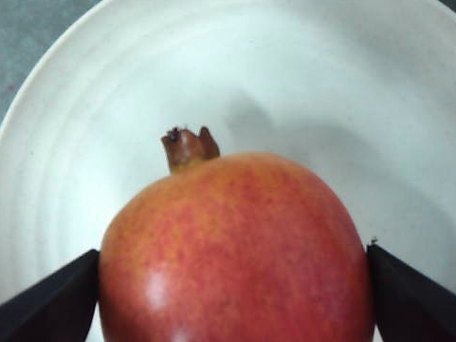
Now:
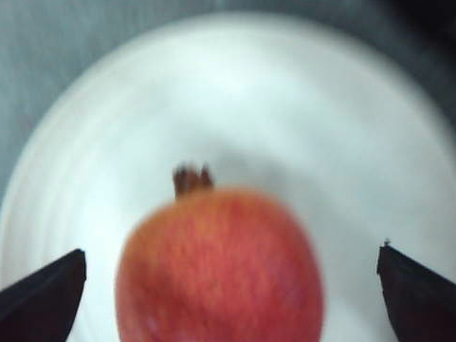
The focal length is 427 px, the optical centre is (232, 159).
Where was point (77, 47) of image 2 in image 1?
[59, 4]
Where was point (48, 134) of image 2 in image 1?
[30, 102]
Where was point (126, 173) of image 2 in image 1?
[122, 143]
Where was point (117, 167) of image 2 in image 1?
[111, 137]
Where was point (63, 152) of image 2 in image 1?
[49, 122]
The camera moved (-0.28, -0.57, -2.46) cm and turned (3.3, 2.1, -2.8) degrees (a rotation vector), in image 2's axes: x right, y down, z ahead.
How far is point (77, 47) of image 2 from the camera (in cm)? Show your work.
Same point in image 1: (59, 4)
Lens distortion: small
Corrected for the turn = (59, 4) rotated by (-3.3, -2.1, 2.8) degrees = (51, 21)
Disparity in x = 51 - 77 = -26 px
Pixels from centre = 51 - 232 = -181 px
Depth = (focal length · move right - pixels from centre · move ahead) / disparity = (427 · (-0.28) - (-181) · (-2.46)) / (-26) = (-119.56 - 445.26) / (-26) = -564.82 / (-26) = 21.7 cm
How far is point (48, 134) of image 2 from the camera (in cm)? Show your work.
Same point in image 1: (30, 102)
Lens distortion: small
Corrected for the turn = (30, 102) rotated by (-3.3, -2.1, 2.8) degrees = (14, 116)
Disparity in x = 14 - 48 = -34 px
Pixels from centre = 14 - 232 = -218 px
Depth = (focal length · move right - pixels from centre · move ahead) / disparity = (427 · (-0.28) - (-218) · (-2.46)) / (-34) = (-119.56 - 536.28) / (-34) = -655.84 / (-34) = 19.3 cm
